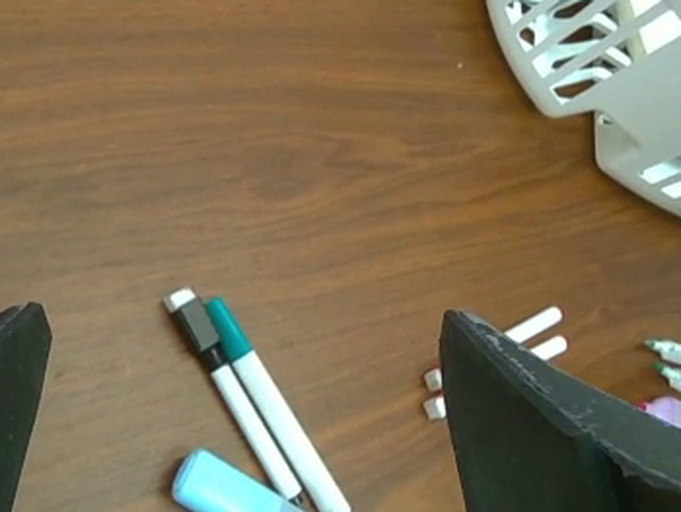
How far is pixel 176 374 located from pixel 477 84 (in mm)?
286

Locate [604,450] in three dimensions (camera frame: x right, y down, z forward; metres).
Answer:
(0.028, 0.021, 0.084)

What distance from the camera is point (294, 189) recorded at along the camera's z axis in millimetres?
408

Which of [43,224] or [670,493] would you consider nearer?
[670,493]

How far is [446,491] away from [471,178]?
0.614 ft

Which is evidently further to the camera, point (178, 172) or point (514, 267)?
point (514, 267)

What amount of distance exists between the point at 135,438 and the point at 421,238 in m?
0.198

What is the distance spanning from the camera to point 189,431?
340 mm

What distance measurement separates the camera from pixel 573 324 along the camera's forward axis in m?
0.481

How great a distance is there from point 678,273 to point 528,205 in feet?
0.443

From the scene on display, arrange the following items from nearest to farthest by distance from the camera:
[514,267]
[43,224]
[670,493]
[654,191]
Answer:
[670,493], [43,224], [514,267], [654,191]

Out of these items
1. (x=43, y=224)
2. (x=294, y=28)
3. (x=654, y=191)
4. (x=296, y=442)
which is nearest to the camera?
(x=43, y=224)

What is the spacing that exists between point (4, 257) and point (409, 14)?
306 mm

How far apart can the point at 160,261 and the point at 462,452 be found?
24.7 centimetres

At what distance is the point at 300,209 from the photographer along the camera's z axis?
0.406m

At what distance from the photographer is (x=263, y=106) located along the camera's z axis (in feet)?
1.359

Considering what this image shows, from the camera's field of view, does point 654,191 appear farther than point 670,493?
Yes

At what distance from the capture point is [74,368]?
12.69 inches

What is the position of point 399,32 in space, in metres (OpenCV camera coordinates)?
(0.038, -0.145, 0.486)

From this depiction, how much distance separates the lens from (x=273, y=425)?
0.354 metres

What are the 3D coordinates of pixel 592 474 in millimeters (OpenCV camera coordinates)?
(26, 22, 83)

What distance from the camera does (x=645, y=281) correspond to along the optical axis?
0.528 m

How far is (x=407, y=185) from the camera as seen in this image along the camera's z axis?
1.472ft
